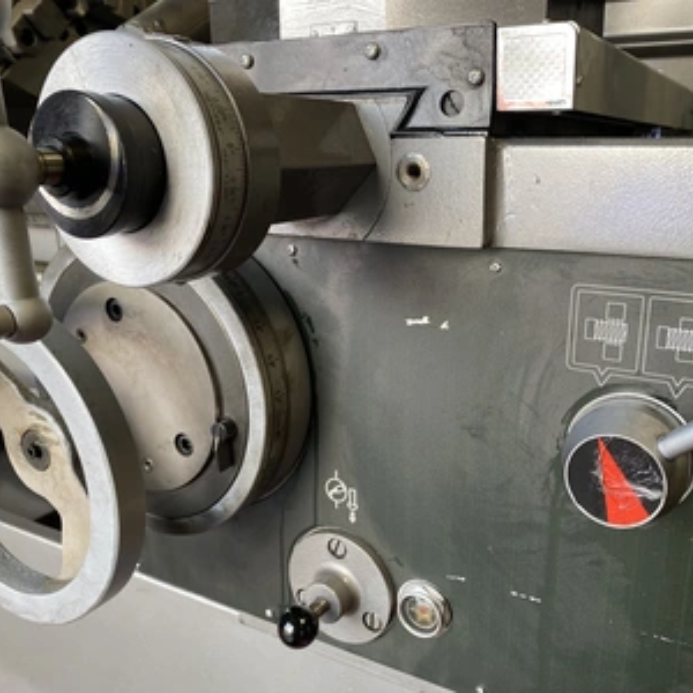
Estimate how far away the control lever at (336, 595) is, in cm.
43.2
